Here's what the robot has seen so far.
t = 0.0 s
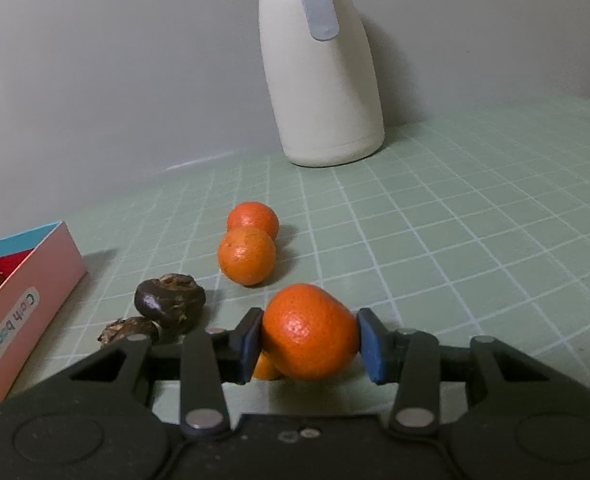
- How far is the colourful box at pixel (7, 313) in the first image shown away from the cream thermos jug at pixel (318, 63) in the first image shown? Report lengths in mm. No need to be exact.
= 380
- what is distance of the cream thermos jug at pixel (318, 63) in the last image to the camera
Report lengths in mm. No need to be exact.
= 351
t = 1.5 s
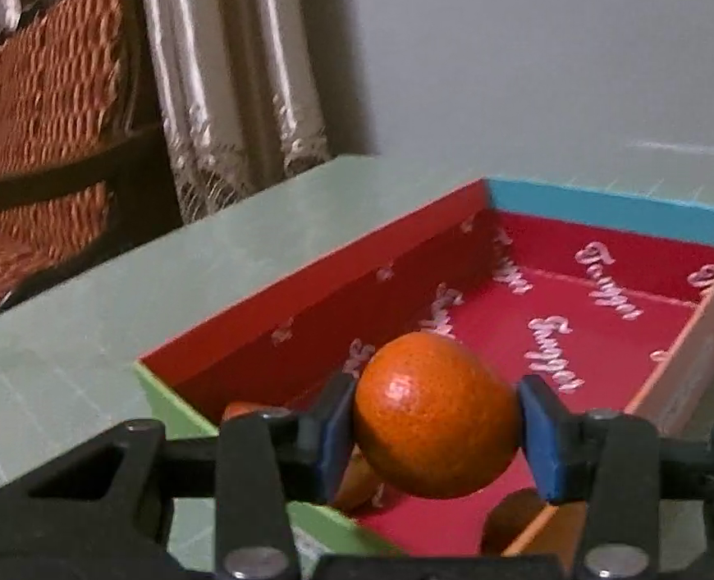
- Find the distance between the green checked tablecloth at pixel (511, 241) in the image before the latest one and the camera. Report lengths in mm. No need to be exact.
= 219
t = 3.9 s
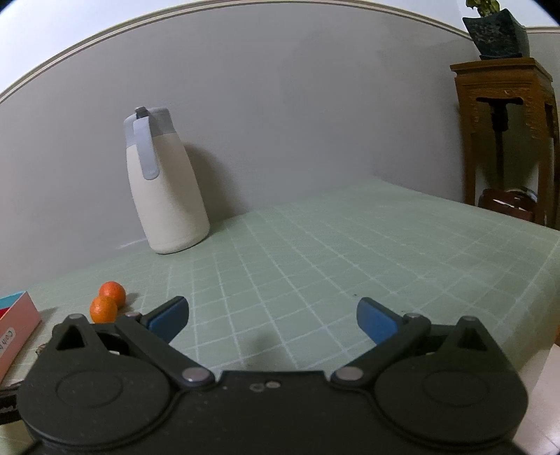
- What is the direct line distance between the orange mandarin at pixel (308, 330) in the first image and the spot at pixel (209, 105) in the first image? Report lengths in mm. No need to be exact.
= 473
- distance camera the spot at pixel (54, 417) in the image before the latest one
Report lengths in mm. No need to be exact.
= 321
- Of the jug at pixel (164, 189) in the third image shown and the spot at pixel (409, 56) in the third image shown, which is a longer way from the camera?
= spot at pixel (409, 56) in the third image shown
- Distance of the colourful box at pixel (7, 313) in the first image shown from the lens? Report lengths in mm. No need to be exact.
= 210
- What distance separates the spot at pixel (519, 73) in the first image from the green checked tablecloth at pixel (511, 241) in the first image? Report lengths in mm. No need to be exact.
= 446
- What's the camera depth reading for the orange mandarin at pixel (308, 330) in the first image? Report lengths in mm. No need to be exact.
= 120
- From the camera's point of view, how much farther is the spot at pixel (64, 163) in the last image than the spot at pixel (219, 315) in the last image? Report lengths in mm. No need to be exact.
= 201
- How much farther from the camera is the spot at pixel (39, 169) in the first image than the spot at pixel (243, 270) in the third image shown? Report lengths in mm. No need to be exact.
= 188
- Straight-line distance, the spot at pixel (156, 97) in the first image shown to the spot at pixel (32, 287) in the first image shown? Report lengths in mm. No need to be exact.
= 362
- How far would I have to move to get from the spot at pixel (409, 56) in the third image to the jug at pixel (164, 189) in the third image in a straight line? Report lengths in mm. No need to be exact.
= 832
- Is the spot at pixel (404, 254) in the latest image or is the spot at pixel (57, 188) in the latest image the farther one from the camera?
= spot at pixel (57, 188) in the latest image
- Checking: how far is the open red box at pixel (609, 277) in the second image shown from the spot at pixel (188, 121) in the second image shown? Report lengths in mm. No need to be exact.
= 617
